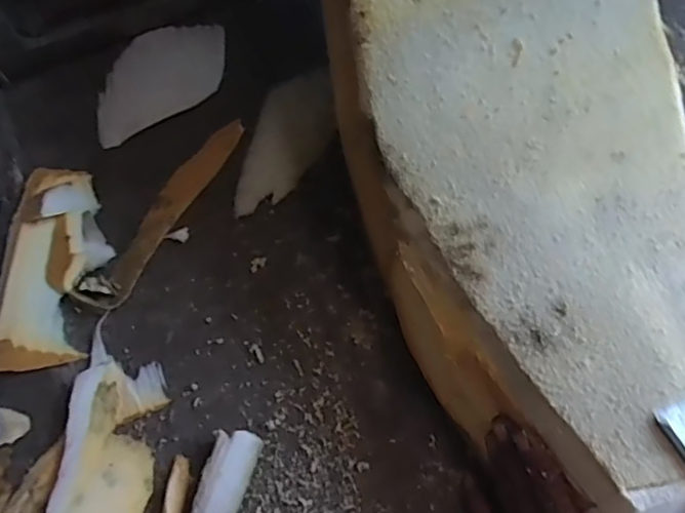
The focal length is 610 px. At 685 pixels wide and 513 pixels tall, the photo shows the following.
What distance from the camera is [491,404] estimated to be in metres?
0.452

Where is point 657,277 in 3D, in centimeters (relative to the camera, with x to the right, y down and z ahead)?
(22.6, 1.5, 43.7)

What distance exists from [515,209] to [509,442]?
0.171m

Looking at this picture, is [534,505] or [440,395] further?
[440,395]

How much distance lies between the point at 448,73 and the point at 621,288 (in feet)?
0.667

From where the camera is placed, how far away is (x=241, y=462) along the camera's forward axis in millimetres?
508

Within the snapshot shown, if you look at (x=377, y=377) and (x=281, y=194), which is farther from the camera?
(x=281, y=194)

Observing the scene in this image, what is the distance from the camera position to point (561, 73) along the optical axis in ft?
1.543

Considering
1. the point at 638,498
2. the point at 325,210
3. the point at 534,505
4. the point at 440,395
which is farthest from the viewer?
the point at 325,210

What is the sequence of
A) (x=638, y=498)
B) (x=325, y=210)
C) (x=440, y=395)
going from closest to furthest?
(x=638, y=498) → (x=440, y=395) → (x=325, y=210)

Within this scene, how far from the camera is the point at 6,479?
49.9 cm

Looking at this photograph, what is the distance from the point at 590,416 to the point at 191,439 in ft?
1.057

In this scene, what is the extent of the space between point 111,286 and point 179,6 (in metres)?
0.328

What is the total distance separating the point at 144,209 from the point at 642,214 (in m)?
0.450

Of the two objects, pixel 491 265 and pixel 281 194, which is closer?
pixel 491 265

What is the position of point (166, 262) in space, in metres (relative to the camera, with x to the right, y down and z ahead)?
(-0.166, 0.005, 0.579)

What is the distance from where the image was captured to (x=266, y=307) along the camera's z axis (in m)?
0.560

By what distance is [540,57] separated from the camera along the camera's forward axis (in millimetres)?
469

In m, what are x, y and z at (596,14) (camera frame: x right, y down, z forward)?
(0.194, -0.185, 0.468)

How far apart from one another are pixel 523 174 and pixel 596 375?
15.3cm

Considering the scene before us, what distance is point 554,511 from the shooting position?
427mm

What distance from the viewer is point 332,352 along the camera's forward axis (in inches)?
21.20

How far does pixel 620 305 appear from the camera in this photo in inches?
16.94
